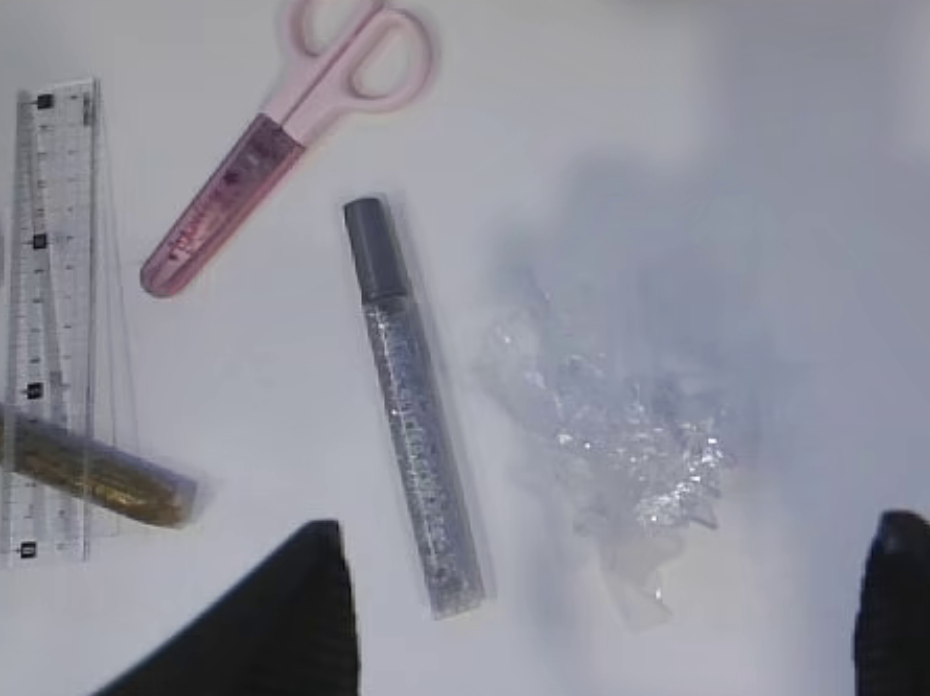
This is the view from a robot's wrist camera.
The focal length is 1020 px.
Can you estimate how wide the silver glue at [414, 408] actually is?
~1.7 cm

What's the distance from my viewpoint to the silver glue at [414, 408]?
~31.1 cm

